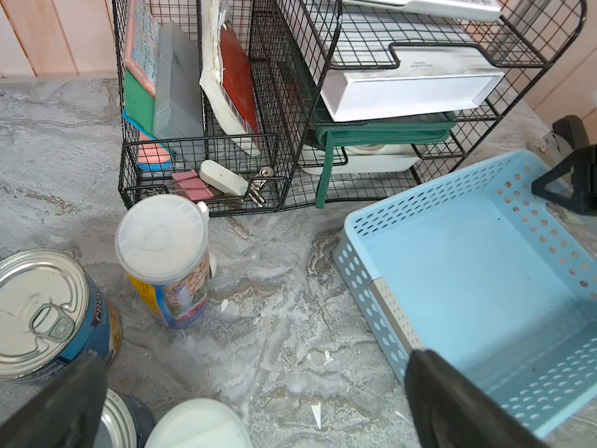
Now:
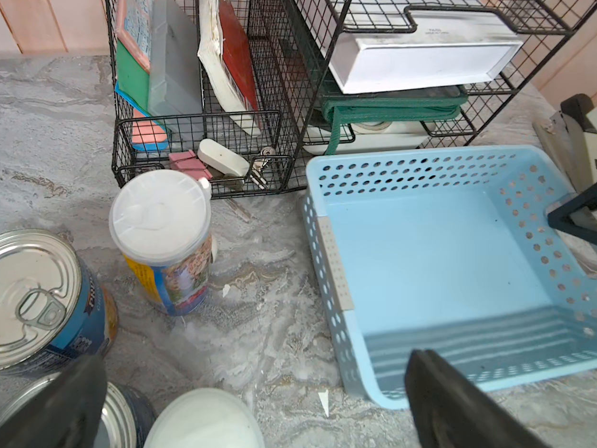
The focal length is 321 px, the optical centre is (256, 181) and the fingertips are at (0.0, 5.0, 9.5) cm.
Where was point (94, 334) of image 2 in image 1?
[100, 346]
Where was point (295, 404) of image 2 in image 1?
[288, 416]
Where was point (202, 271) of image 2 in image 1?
[200, 287]
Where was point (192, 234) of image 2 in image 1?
[190, 255]
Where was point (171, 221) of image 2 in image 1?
[171, 242]
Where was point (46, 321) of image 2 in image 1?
[56, 334]
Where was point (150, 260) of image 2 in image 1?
[152, 279]
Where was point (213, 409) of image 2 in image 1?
[208, 417]
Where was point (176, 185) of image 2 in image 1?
[176, 209]
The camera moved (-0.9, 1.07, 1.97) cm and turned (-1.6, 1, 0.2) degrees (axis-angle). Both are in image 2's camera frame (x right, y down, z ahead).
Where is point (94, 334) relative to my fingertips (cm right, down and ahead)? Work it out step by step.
Match in image 1: (100, 346)
Lens distortion: small
Without the rotation = (100, 346) rotated by (1.6, -1, -0.2) degrees = (96, 337)
Shift in y = 337 - 334 = 3 px, too small to triangulate
Depth by eye ~ 24.9 cm
Right of the camera ~ -12.5 cm
Down from the camera ~ 11.1 cm
Offset = (right, down, depth) - fingertips = (-12.5, 11.1, 24.9) - (0.0, 5.0, 9.5) = (-12.5, 6.1, 15.4) cm
Would the fingertips close on that exact spot? no
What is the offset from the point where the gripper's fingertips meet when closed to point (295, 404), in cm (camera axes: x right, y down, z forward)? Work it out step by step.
Match in image 1: (288, 416)
Lens distortion: small
Without the rotation = (288, 416) rotated by (1.6, -1, -0.2) degrees = (283, 402)
Shift in x = 283 - 295 = -12 px
Pixels from centre = 283 - 256 = 27 px
Depth = (focal length * move right - pixels from centre * move ahead) / shift = (321 * (-0.9) - 27 * 1.97) / (-12) = (-288.9 - 53.19) / (-12) = -342.09 / (-12) = 28.5 cm
Right of the camera ~ 3.5 cm
Down from the camera ~ 18.6 cm
Offset = (right, down, depth) - fingertips = (3.5, 18.6, 28.5) - (0.0, 5.0, 9.5) = (3.5, 13.6, 19.0) cm
Would the fingertips close on that exact spot? no
